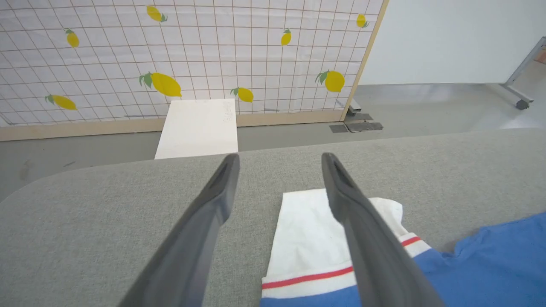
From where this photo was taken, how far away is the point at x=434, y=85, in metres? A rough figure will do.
Close to 1.21 m.
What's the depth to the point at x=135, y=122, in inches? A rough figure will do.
About 30 in.
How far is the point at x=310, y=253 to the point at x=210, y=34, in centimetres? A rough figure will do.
I'd say 62 cm.
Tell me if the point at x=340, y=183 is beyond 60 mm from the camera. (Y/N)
Y
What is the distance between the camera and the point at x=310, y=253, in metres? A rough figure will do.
Maybe 0.20 m.
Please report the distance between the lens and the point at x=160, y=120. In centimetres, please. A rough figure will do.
About 77 cm.
